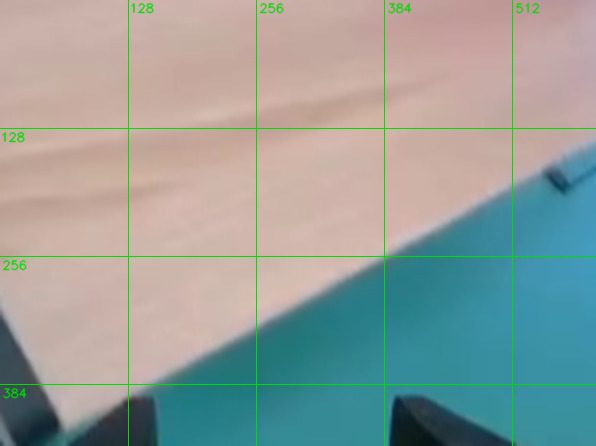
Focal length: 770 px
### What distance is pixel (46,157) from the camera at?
8.5 inches

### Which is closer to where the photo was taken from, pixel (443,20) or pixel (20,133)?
pixel (20,133)

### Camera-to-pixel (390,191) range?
10.7 inches

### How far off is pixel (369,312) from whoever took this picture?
16.8 inches

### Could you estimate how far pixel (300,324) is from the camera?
16.0 inches

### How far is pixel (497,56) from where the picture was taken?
12.8 inches

